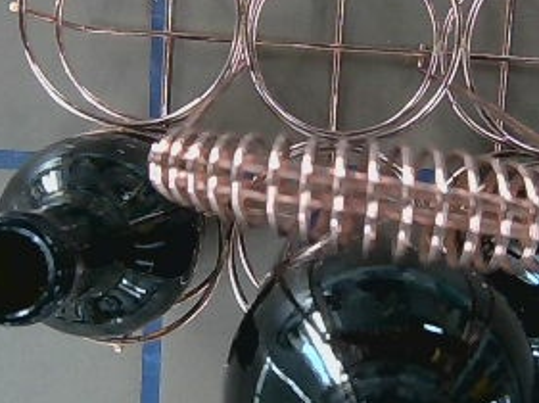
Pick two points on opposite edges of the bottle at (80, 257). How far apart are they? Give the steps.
Physical size: about 6.9 cm
Edges: (20, 170), (131, 331)
Size in the image = sqrt((131 - 20)^2 + (331 - 170)^2) = 196 px
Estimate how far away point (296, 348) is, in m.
0.20
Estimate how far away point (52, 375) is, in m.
0.48
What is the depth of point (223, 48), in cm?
45.9
